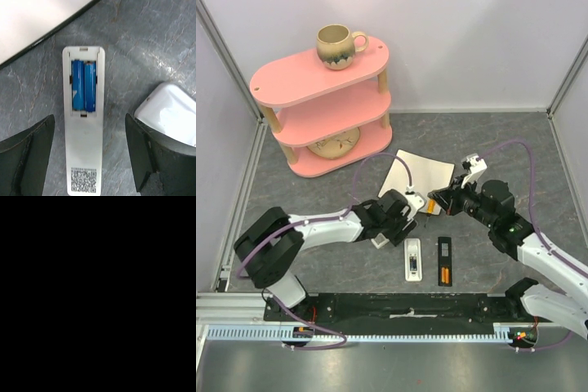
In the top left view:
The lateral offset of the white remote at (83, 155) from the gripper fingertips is 0.007m to the left.
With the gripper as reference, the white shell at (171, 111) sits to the right.
